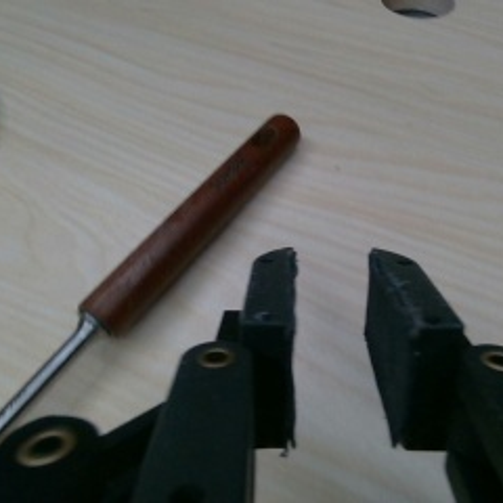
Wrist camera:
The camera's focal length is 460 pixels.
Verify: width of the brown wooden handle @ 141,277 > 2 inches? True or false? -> False
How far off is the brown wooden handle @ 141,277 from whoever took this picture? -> ~6.4 inches
